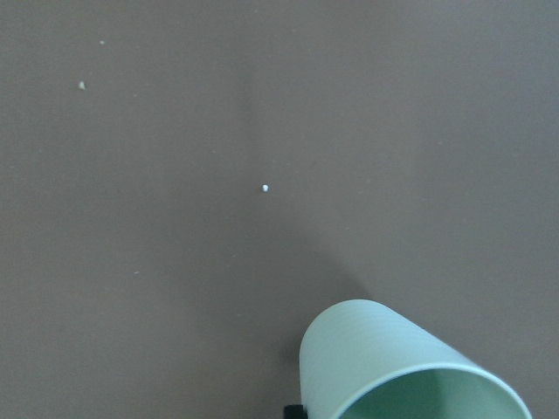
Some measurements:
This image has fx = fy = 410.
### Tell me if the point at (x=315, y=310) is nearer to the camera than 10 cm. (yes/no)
no

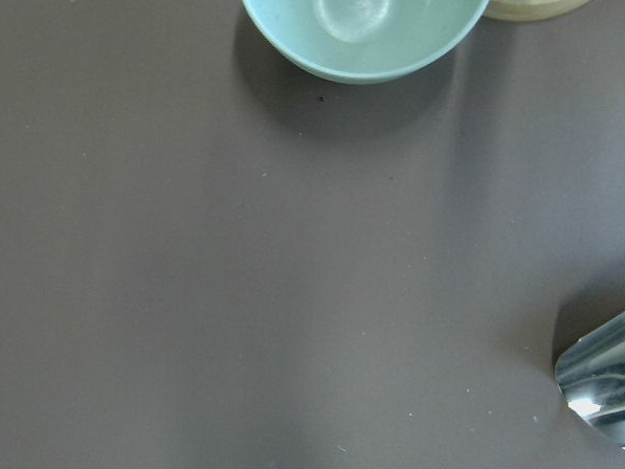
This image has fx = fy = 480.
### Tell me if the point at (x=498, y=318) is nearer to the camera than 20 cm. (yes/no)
no

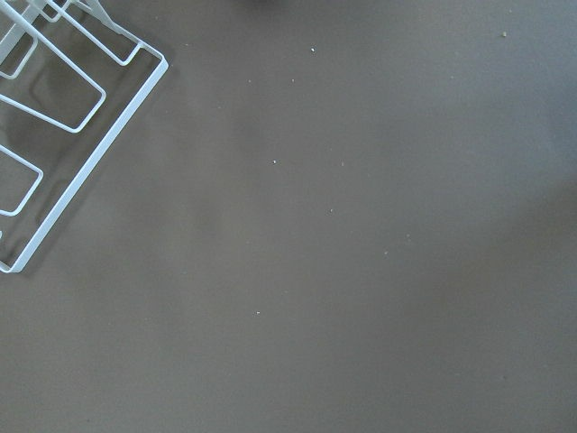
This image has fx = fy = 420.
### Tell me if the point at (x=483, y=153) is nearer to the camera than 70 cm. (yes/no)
yes

